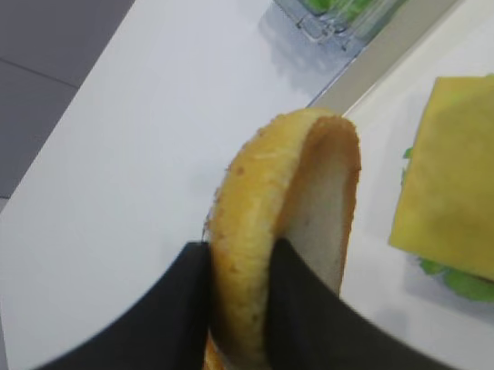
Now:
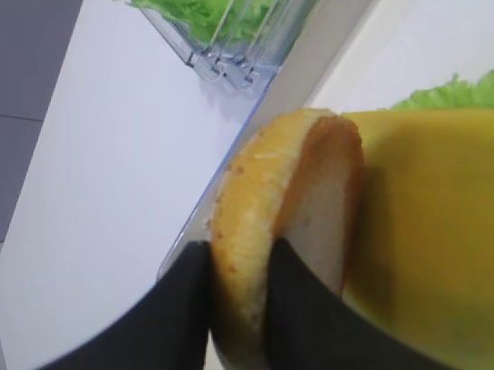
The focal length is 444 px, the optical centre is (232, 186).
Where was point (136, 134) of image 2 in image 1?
[197, 97]
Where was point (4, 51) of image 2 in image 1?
[53, 12]
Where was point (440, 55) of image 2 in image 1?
out of view
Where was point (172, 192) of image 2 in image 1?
[228, 150]
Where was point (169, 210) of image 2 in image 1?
[223, 166]
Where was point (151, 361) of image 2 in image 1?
on the gripper
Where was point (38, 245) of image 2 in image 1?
[66, 193]
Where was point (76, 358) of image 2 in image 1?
on the gripper
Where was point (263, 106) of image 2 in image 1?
[344, 77]
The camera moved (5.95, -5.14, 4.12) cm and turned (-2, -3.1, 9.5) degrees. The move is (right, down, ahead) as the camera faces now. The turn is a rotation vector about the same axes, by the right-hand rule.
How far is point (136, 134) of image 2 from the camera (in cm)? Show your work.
Same point in image 1: (197, 97)
Lens distortion: small
With the camera's turn undone = (197, 97) rotated by (2, 3.1, -9.5) degrees = (205, 86)
Shift in x = 205 - 136 = 69 px
Pixels from centre = 205 - 232 = -27 px
Depth = (focal length · move right - pixels from centre · move ahead) / shift = (444 · 5.95 - (-27) · 4.12) / 69 = (2641.8 - (-111.24)) / 69 = 2753.04 / 69 = 39.9 cm
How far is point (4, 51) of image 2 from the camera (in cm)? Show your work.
Same point in image 1: (53, 12)
Lens distortion: small
With the camera's turn undone = (53, 12) rotated by (2, 3.1, -9.5) degrees = (51, 28)
Shift in x = 51 - 4 = 47 px
Pixels from centre = 51 - 232 = -181 px
Depth = (focal length · move right - pixels from centre · move ahead) / shift = (444 · 5.95 - (-181) · 4.12) / 47 = (2641.8 - (-745.72)) / 47 = 3387.52 / 47 = 72.1 cm
